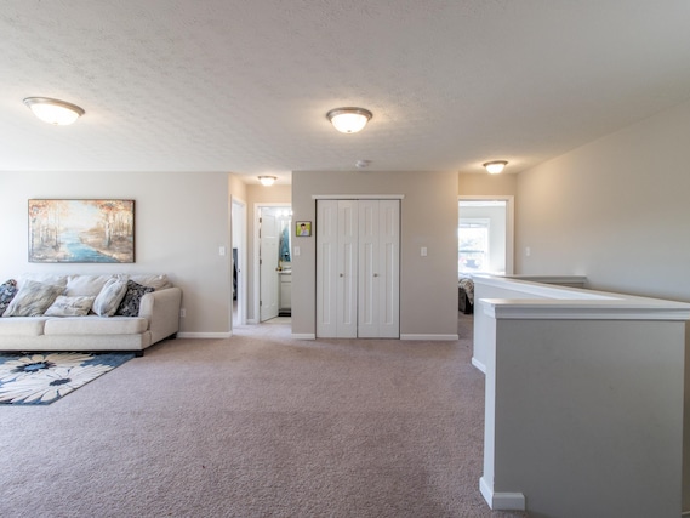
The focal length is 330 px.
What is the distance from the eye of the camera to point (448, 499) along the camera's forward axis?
1.68 m

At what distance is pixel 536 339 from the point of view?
1645 millimetres

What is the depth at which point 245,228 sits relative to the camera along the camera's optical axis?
5341mm

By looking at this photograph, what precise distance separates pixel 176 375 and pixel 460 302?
5613 millimetres

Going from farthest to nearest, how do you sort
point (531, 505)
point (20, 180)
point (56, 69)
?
1. point (20, 180)
2. point (56, 69)
3. point (531, 505)

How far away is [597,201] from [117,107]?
4.42 m

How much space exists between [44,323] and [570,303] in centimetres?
496

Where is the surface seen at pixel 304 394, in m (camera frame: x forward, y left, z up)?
(2.79, 0.35, -1.16)

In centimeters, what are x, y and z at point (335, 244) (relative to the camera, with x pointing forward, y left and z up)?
(460, 14, 20)

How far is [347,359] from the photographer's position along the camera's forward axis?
372 centimetres

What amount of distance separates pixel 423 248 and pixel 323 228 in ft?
4.67

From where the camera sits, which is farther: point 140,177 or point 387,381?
point 140,177

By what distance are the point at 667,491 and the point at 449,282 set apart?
9.96 feet

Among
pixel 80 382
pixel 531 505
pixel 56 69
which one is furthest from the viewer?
pixel 80 382

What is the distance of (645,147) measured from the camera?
2.86 metres

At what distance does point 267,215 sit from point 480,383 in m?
4.18

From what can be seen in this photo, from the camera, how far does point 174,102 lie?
2404 millimetres

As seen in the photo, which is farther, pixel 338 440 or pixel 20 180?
pixel 20 180

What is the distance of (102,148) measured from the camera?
11.3 ft

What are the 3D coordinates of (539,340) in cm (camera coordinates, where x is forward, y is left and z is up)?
(165, -94, -40)

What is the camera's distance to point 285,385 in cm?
298

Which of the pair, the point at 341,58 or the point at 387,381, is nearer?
the point at 341,58

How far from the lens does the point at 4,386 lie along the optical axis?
2780mm
